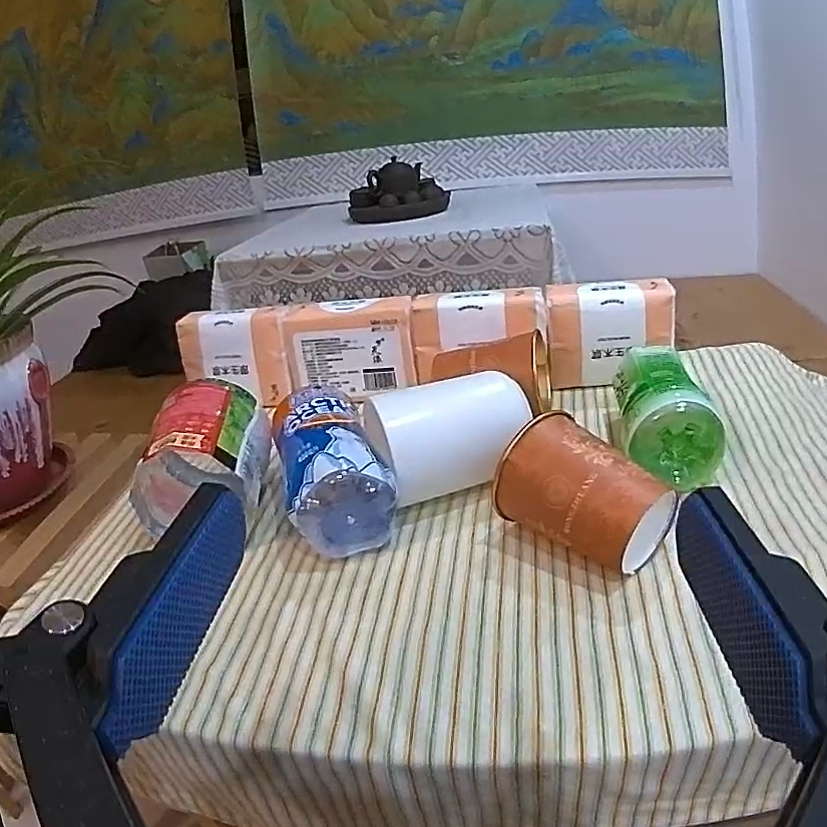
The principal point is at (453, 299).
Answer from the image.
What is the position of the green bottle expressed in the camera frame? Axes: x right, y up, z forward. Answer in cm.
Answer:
(12.9, -6.7, 36.0)
